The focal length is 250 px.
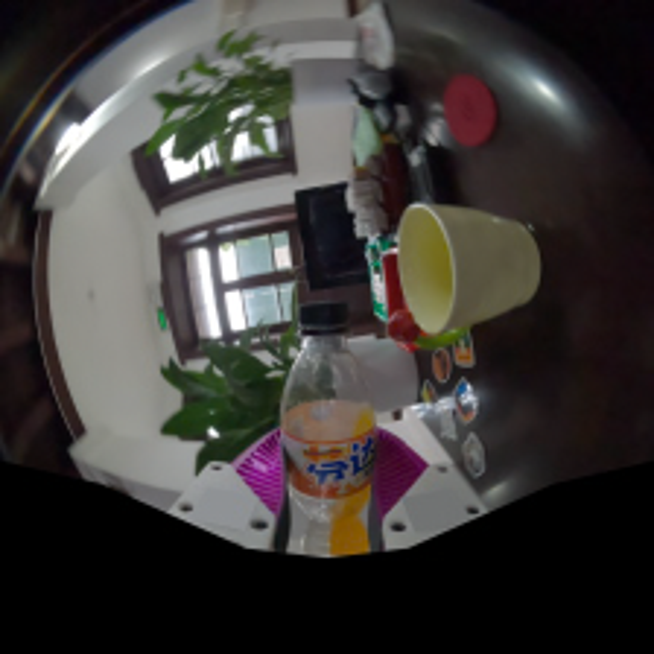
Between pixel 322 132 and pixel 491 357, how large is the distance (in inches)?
129.86

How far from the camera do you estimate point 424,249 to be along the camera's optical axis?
20.2cm

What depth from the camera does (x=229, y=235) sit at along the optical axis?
10.840 ft

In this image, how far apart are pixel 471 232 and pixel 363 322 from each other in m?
3.61

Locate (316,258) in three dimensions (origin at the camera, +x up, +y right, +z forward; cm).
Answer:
(26.7, -4.7, 99.0)

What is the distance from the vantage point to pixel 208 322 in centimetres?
365.1

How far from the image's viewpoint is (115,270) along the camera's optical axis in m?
2.24

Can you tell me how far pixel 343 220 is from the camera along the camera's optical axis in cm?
87.4

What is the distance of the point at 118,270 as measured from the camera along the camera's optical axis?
2.30m

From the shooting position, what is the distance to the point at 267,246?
345.1 cm

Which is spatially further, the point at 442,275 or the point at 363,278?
the point at 363,278

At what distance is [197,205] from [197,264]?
0.92 meters

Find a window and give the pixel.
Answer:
(240,281)

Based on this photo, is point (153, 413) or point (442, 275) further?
point (153, 413)

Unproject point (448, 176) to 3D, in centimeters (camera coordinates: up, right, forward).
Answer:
(17.8, 14.3, 24.1)

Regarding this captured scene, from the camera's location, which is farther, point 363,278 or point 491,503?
point 363,278

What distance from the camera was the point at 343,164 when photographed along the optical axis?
112.90 inches

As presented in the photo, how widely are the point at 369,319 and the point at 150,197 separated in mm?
3736
